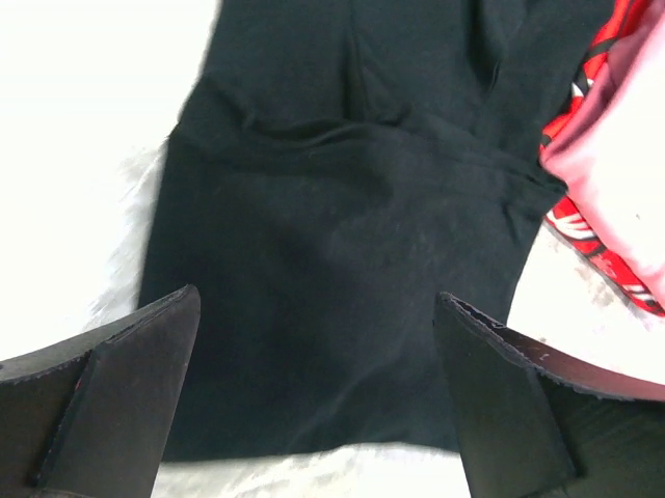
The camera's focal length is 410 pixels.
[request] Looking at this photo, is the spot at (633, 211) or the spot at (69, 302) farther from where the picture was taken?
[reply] The spot at (633, 211)
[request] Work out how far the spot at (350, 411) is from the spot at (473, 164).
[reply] Around 16.8 centimeters
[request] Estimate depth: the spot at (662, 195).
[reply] Around 26.0 centimeters
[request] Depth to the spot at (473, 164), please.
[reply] Around 24.6 centimeters
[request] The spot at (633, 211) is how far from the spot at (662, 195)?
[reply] Around 2.2 centimeters
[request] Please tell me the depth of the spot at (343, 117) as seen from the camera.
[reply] Around 21.3 centimeters
